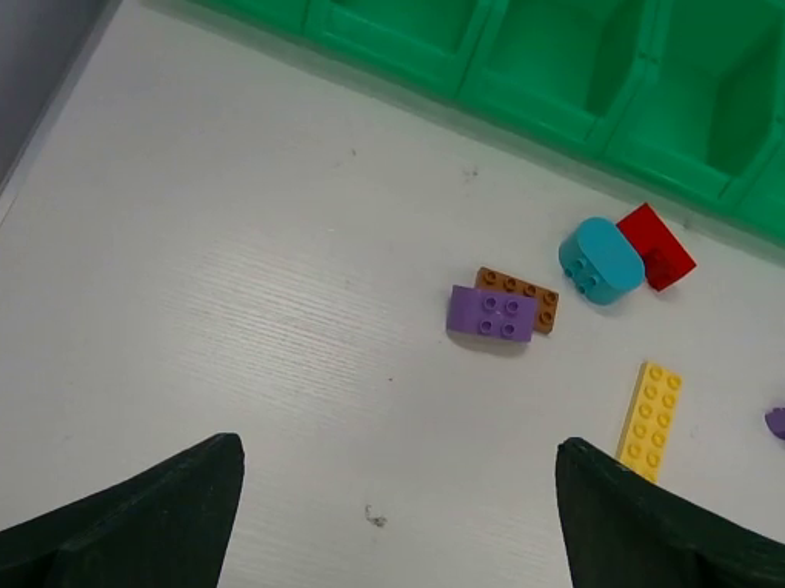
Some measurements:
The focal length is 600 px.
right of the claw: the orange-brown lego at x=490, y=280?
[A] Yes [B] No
[A]
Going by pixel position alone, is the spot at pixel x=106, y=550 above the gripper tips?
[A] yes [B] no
[B]
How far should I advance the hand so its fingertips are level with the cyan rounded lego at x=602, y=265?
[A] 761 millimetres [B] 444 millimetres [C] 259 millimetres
[C]
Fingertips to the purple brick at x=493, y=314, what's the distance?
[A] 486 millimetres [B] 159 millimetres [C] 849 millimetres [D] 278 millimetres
[D]
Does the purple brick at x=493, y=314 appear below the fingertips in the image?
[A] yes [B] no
[B]
